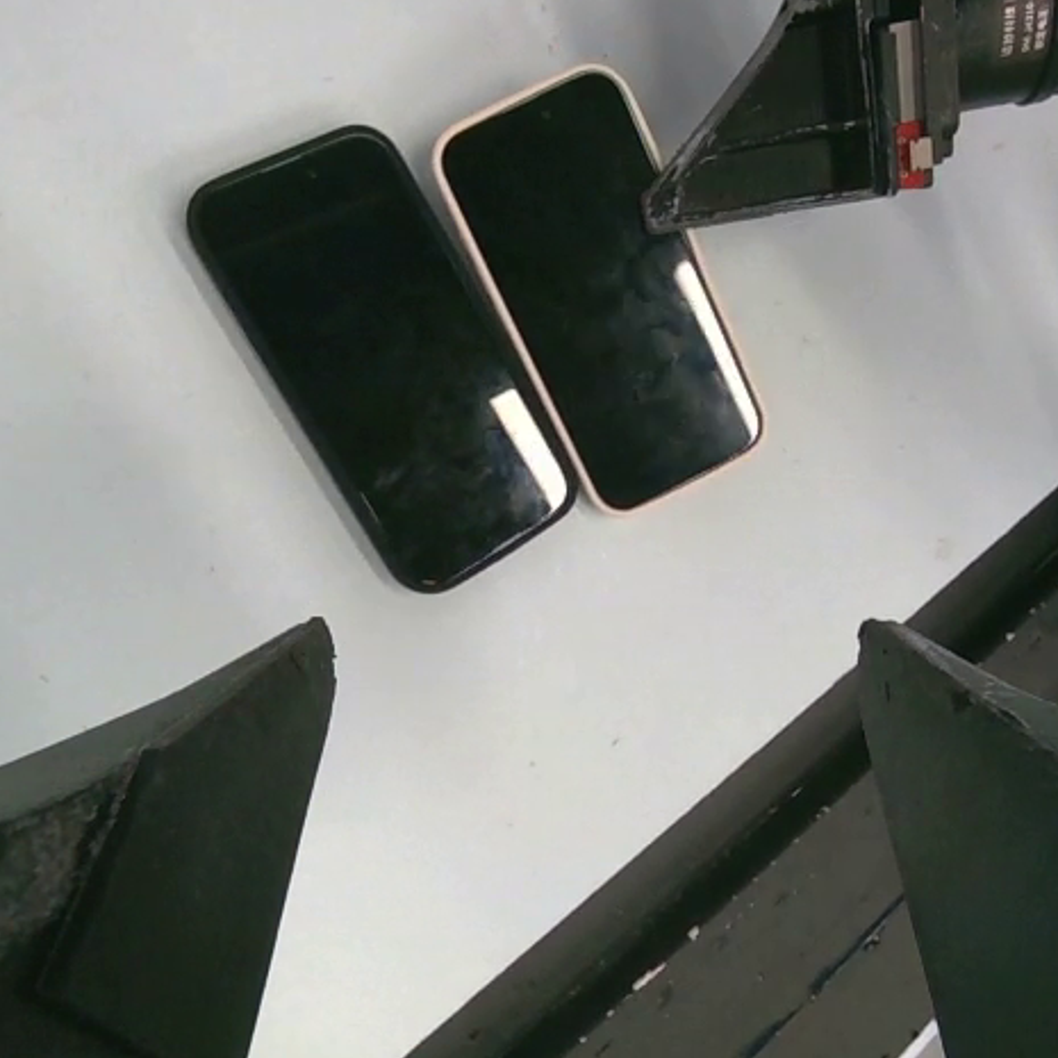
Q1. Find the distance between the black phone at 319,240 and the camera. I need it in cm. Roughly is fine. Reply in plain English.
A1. From the viewpoint of this photo, the black phone at 319,240 is 29 cm away.

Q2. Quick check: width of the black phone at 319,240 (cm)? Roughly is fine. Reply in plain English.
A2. Side to side, the width of the black phone at 319,240 is about 8 cm.

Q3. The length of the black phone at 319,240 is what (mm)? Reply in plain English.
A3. The length of the black phone at 319,240 is about 150 mm.

